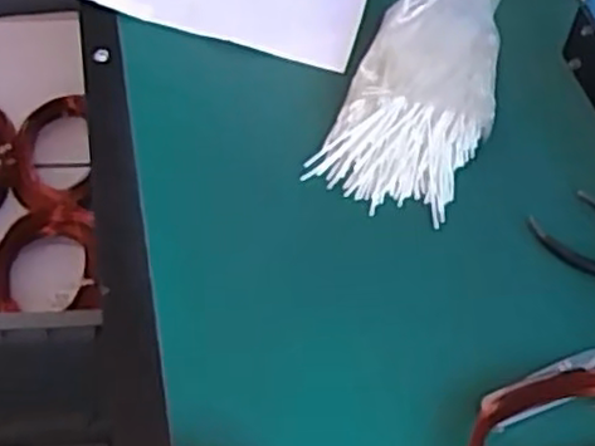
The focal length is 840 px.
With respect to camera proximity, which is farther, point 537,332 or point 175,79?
point 175,79

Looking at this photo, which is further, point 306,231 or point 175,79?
point 175,79

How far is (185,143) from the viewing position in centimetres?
59.1

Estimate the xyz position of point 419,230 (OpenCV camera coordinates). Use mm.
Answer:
(81, 5, 556)

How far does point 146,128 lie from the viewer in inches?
23.60

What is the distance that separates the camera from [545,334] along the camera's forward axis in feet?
1.674

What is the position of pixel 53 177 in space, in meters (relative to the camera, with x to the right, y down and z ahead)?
(-0.309, -0.058, 1.058)

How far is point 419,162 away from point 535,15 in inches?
8.22

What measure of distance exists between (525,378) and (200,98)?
0.998ft

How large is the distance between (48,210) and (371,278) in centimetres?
55.6

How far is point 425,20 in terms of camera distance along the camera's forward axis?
640 mm

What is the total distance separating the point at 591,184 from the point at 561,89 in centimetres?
9.1

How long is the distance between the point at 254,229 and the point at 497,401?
0.607ft

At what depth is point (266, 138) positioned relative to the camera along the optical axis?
59.2 centimetres

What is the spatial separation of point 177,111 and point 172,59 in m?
0.054

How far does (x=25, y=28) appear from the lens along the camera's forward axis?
1.187m

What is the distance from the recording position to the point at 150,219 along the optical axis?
54.6cm

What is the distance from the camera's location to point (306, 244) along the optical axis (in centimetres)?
54.1

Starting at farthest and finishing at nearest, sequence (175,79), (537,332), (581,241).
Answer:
1. (175,79)
2. (581,241)
3. (537,332)

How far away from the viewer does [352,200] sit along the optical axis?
22.33 inches

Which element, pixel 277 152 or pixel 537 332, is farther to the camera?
pixel 277 152

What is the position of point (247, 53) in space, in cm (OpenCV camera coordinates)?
(-3.9, -13.3, 65.3)

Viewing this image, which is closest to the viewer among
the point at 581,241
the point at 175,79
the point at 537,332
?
the point at 537,332
